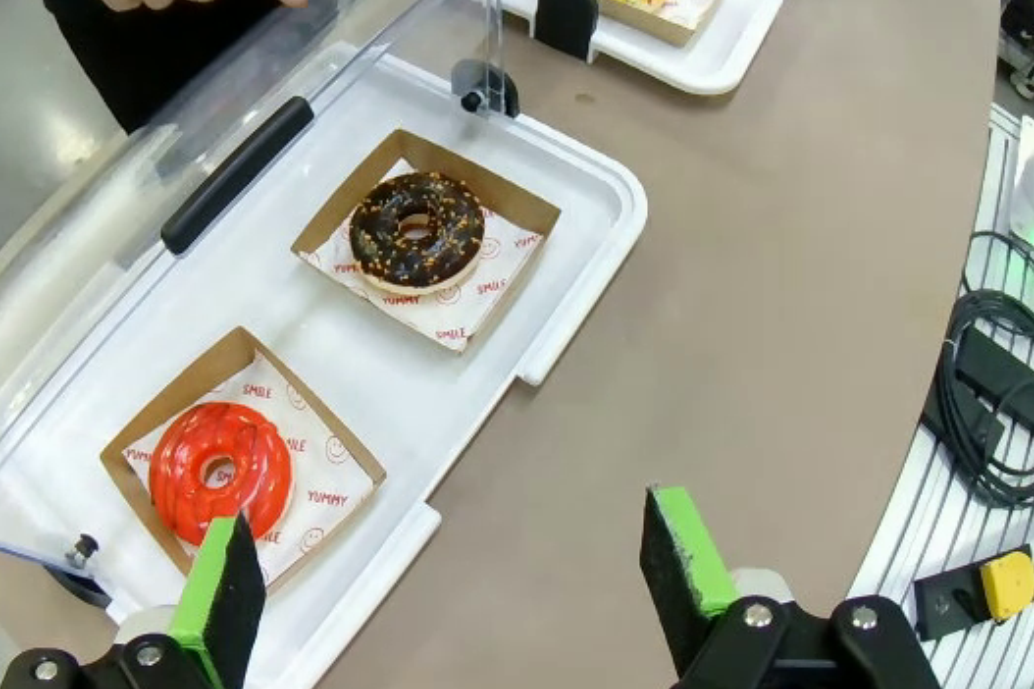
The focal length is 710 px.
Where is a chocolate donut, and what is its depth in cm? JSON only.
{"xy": [436, 207], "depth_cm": 48.8}
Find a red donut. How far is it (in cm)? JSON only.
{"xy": [212, 432], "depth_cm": 42.2}
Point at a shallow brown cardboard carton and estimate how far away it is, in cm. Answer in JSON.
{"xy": [501, 193], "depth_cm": 50.5}
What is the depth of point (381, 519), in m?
0.42
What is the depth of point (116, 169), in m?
0.35
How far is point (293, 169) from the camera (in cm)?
54.7
